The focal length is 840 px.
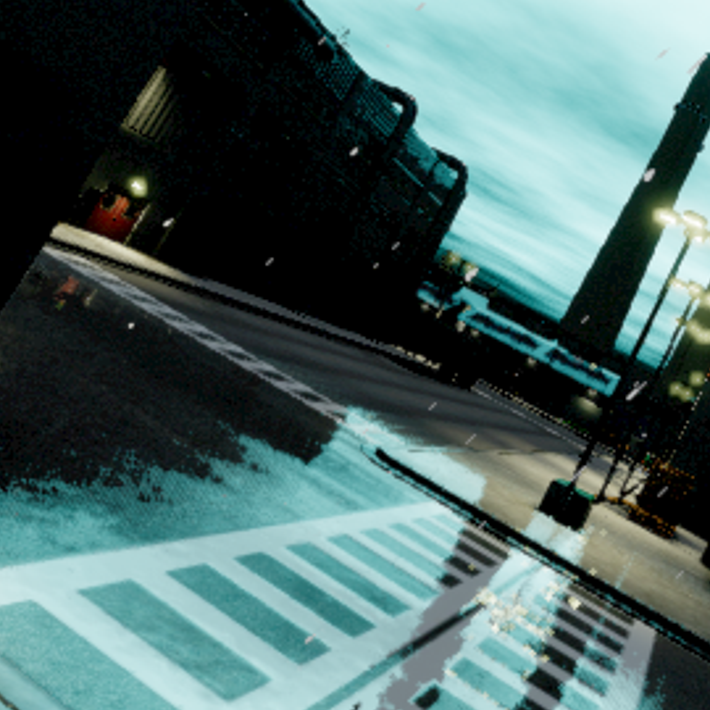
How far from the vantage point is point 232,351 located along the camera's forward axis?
29.1m

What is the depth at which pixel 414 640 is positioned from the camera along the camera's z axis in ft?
39.4

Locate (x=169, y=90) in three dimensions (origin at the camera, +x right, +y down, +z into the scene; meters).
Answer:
(-8.19, -12.19, 39.49)

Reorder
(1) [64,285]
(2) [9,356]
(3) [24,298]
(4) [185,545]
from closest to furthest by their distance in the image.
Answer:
(4) [185,545]
(2) [9,356]
(3) [24,298]
(1) [64,285]

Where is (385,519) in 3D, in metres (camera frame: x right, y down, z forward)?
(0.76, 3.04, 17.41)

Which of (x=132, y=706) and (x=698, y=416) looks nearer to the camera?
(x=132, y=706)

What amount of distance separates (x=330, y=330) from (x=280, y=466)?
3936 centimetres

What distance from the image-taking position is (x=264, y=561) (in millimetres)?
12291

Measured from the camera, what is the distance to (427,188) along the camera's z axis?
66007mm

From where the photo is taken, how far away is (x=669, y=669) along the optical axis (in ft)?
54.4

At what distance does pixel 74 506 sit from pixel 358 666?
377 centimetres

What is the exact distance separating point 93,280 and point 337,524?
16.8m

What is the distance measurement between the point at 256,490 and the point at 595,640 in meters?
6.77

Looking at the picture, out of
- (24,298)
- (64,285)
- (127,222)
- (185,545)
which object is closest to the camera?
(185,545)

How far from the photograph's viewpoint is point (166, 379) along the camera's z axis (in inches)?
795

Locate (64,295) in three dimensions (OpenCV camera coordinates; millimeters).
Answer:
(-7213, -1790, 24129)

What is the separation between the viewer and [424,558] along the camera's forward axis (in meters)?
16.0

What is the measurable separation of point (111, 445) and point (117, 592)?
466 centimetres

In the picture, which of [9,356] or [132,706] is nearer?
[132,706]

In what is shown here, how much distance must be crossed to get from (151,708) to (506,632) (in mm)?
7500

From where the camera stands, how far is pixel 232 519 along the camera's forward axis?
13322 millimetres

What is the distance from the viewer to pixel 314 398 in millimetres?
27771

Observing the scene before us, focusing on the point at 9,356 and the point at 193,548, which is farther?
the point at 9,356
